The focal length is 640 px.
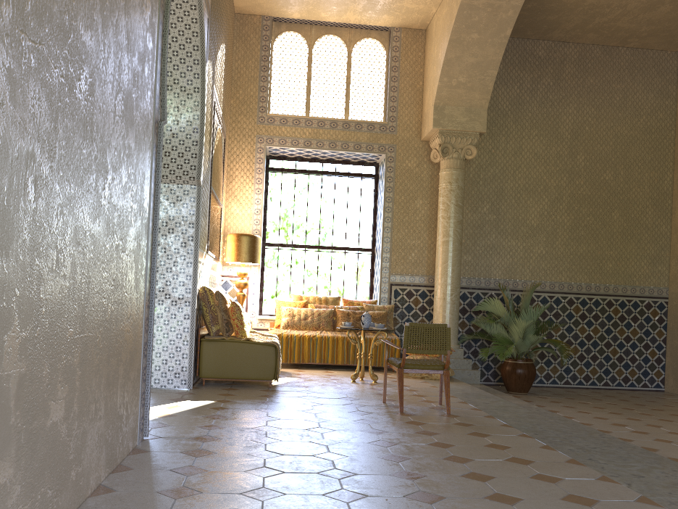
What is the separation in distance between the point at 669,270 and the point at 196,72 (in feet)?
40.3

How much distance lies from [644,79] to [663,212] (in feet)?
10.7

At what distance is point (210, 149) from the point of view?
11.1 metres

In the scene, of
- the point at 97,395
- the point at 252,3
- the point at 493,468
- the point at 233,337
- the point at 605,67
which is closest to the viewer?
the point at 97,395

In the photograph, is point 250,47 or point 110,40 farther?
point 250,47

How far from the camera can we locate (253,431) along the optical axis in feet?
22.2

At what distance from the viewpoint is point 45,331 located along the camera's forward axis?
11.1 ft

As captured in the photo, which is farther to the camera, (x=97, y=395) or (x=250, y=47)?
(x=250, y=47)

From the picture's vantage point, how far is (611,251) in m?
15.7

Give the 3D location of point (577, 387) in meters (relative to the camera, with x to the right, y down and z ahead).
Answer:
(5.76, 3.21, 15.36)

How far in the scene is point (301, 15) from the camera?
15.1m

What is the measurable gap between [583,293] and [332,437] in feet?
35.3

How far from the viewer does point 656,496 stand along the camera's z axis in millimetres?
4999

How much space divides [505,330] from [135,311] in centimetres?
1037

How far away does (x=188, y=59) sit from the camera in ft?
31.6

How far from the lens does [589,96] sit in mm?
15913

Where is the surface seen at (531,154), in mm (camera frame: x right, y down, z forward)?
(4618, -2396, 15658)

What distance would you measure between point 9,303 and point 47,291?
487 millimetres

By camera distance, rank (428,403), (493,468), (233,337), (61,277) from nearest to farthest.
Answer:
(61,277), (493,468), (428,403), (233,337)

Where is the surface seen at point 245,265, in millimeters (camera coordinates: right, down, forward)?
(-2162, 264, 14770)

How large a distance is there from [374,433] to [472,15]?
30.2 feet

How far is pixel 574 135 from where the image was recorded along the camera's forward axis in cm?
1580

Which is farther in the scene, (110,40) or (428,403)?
(428,403)
